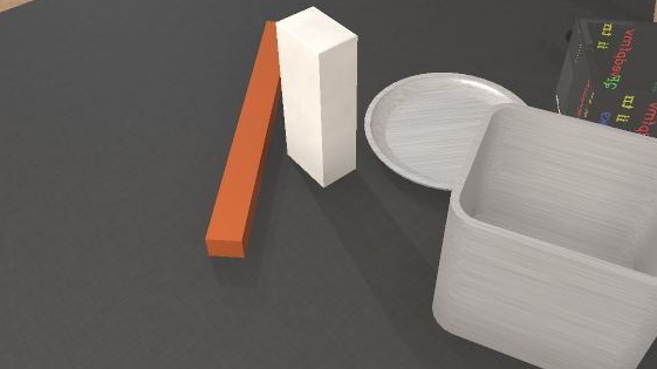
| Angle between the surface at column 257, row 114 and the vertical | 90 deg |
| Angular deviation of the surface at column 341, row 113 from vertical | 0 deg |
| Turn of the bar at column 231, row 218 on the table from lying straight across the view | 85 deg |
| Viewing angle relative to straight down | 43 deg |
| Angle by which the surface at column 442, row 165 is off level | 0 deg |
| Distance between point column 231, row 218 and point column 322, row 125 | 9 cm |
